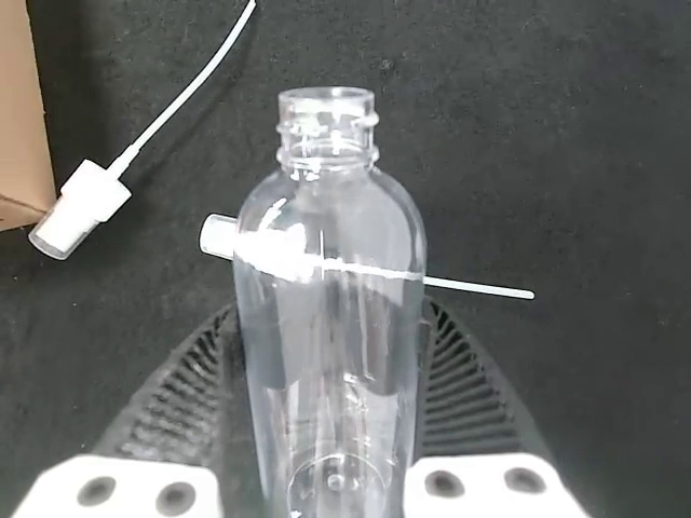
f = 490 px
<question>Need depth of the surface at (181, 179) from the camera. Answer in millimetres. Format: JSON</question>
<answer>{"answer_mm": 224}</answer>
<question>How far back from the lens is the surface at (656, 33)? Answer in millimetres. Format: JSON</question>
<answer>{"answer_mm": 224}</answer>
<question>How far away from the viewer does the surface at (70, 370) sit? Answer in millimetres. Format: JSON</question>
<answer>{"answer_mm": 216}</answer>
